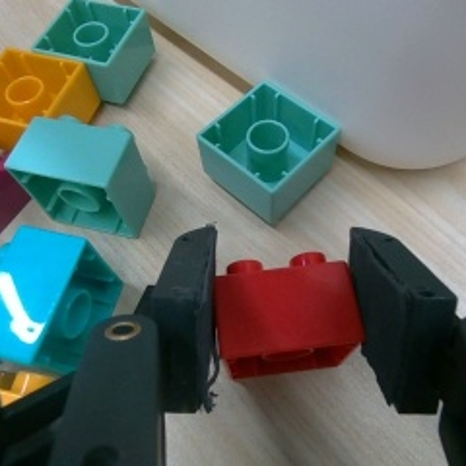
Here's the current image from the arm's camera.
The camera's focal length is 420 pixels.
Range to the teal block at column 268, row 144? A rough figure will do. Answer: 14 cm
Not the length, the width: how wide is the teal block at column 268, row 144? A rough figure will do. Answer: 4 cm
